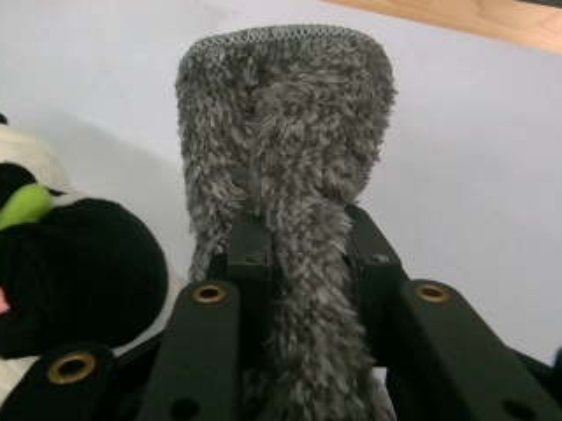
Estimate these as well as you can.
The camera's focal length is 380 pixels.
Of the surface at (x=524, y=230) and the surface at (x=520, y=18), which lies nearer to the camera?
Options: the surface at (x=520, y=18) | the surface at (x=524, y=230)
the surface at (x=524, y=230)
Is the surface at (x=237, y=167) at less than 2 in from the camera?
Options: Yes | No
No
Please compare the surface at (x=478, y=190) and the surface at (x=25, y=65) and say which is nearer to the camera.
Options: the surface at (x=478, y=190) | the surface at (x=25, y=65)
the surface at (x=478, y=190)
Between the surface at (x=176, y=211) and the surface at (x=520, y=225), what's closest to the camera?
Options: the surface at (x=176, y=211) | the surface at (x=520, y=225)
the surface at (x=520, y=225)
